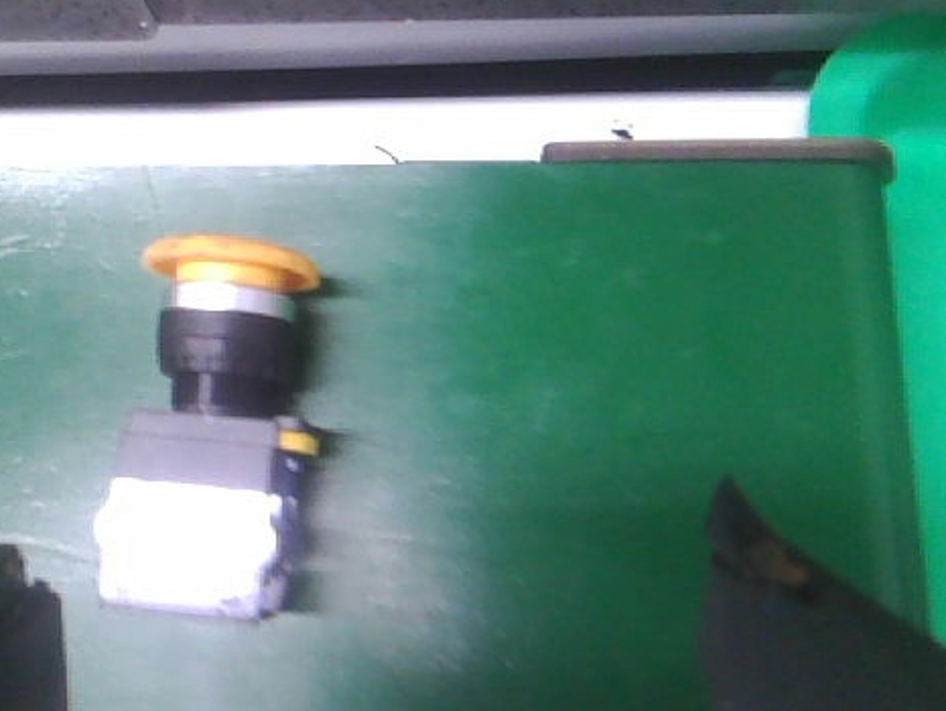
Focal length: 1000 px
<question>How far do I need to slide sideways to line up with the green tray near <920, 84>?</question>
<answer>0.152 metres right</answer>
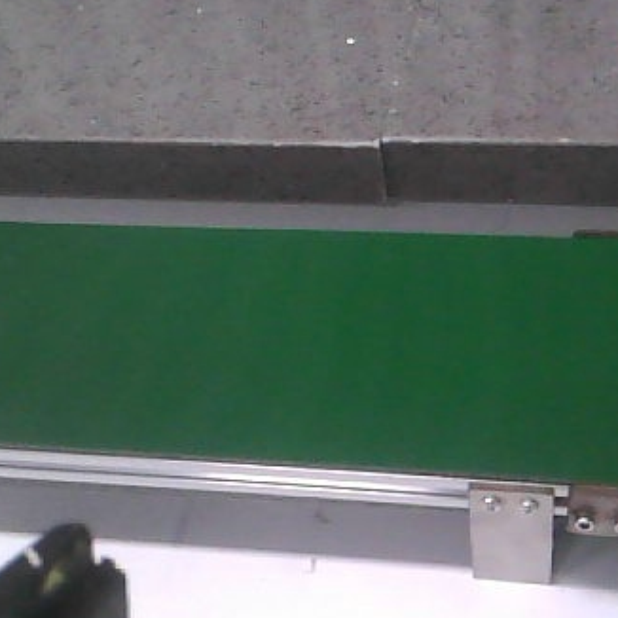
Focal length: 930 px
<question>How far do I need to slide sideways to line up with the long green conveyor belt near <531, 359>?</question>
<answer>0.053 metres right</answer>
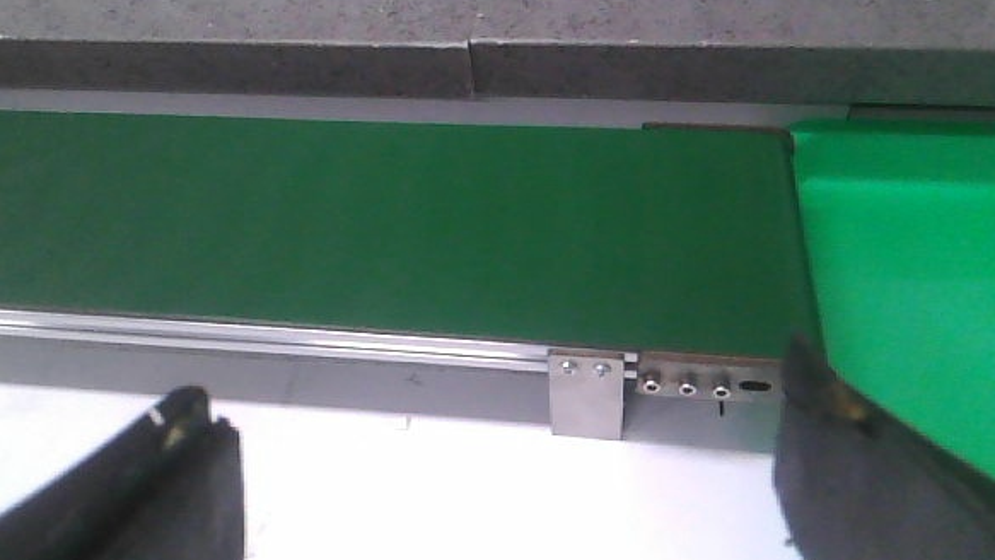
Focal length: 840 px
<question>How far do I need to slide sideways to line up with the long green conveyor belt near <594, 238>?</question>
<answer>0.048 metres right</answer>
